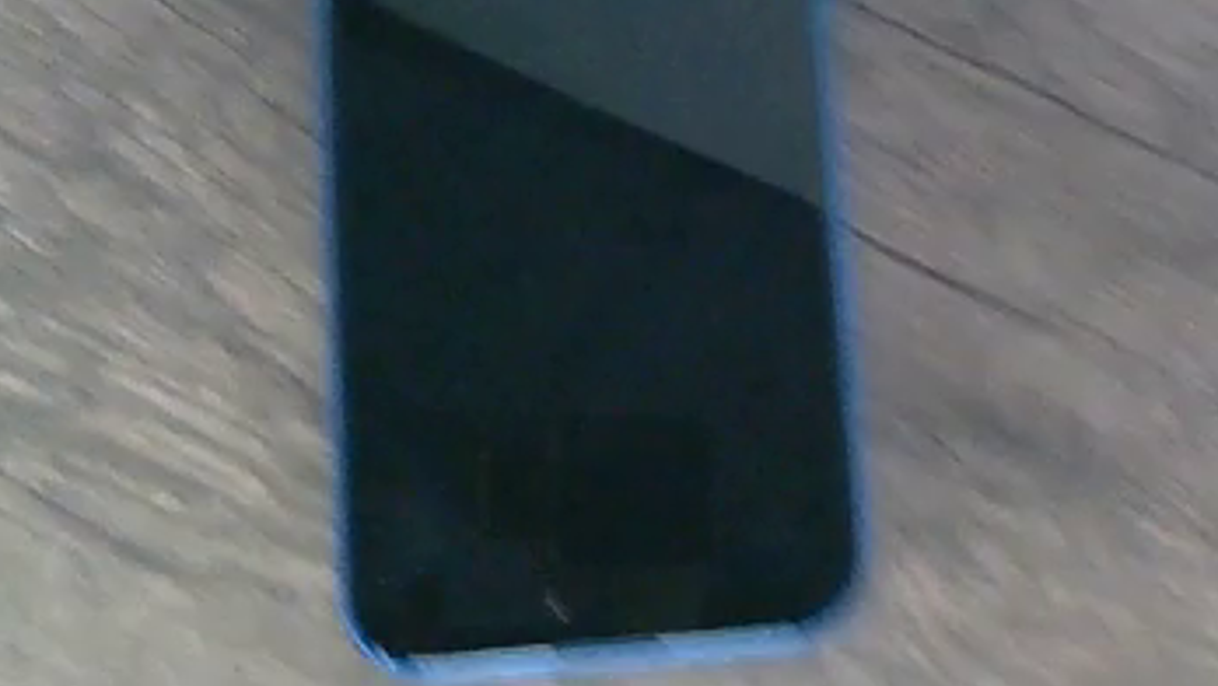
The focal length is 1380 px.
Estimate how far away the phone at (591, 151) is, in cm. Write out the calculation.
Actual size ≈ 7.0 cm
Edges: (325, 165), (832, 140)
Size in the image = √((832 - 325)² + (165 - 140)²) = 508 px
Distance = focal length × actual size / size in the image = 1380 × 7.0 / 508 = 19.0 cm
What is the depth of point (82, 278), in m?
0.19
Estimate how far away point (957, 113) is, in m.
0.21
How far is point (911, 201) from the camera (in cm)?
20.4
